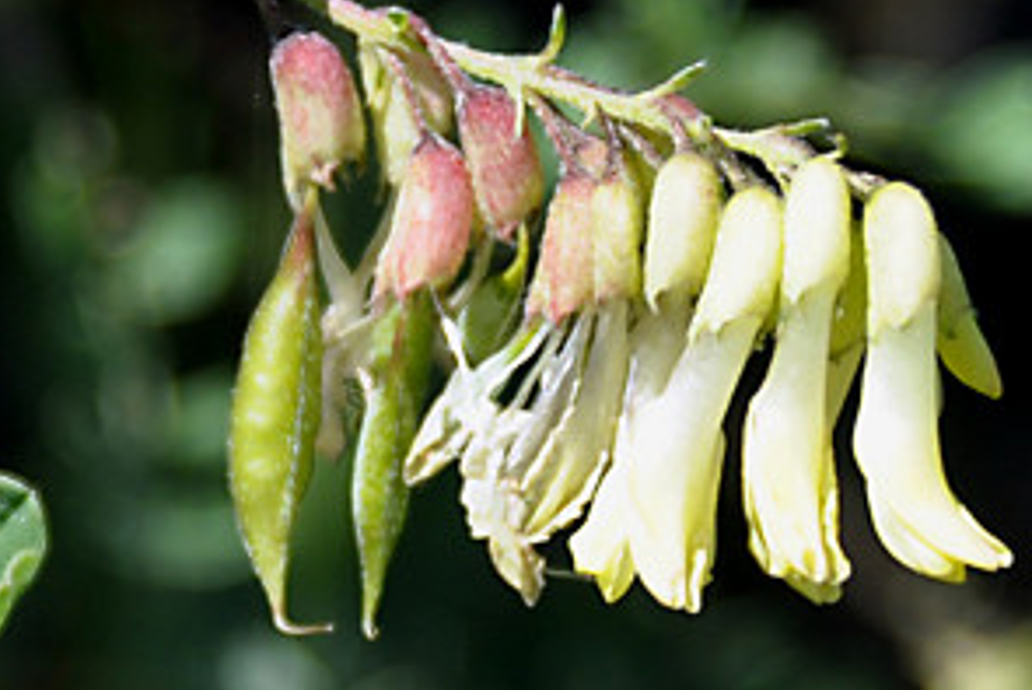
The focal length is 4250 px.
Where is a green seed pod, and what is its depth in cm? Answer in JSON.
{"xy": [278, 415], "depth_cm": 15.6}
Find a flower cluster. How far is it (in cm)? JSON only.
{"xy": [624, 323], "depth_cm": 15.2}
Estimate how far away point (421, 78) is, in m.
0.15
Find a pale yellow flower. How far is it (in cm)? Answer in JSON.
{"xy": [911, 397], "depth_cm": 15.2}
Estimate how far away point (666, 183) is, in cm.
14.9
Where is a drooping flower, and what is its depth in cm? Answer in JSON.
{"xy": [802, 390], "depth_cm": 15.0}
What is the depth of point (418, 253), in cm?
15.0
